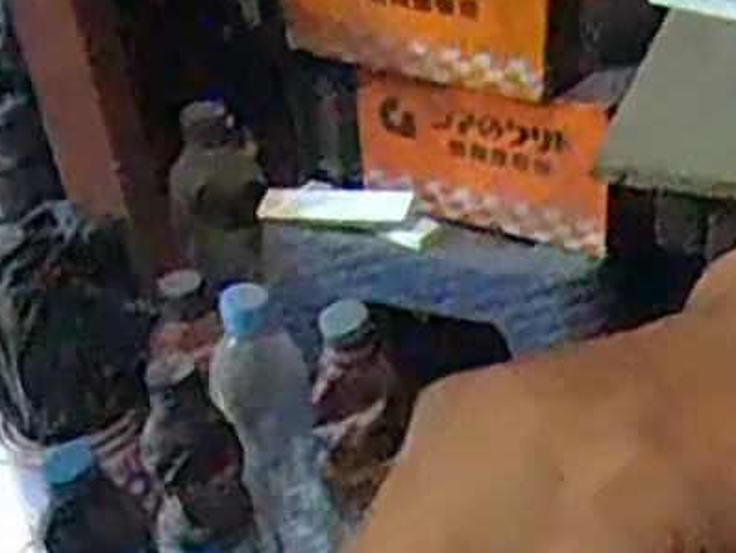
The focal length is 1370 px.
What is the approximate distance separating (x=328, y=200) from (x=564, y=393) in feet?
2.328

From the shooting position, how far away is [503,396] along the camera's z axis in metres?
0.220

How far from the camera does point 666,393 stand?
0.714 ft

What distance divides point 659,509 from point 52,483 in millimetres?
655

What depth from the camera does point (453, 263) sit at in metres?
0.899

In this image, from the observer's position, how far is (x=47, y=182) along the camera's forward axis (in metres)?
0.986

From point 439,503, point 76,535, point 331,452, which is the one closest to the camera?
point 439,503

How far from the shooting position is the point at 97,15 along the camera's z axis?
0.874 metres

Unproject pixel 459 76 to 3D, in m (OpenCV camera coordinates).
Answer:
(0.057, -0.124, 0.843)

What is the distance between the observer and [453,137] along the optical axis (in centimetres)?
87.5

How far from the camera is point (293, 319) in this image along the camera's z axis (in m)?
0.914

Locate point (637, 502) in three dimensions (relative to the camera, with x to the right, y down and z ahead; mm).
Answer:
(38, 32, 196)

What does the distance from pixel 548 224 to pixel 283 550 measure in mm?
291

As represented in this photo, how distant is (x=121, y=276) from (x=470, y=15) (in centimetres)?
30.9

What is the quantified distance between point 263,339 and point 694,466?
2.345 ft

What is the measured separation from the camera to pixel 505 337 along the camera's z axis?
0.884m

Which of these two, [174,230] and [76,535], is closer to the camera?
[76,535]

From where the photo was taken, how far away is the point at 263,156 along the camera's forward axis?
1.000 meters

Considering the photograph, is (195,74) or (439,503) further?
(195,74)

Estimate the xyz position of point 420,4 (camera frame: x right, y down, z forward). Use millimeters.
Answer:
(32, -165, 822)

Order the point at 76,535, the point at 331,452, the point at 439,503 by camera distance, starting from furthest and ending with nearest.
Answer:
1. the point at 331,452
2. the point at 76,535
3. the point at 439,503

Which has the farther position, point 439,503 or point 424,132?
point 424,132

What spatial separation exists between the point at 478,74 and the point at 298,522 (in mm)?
338
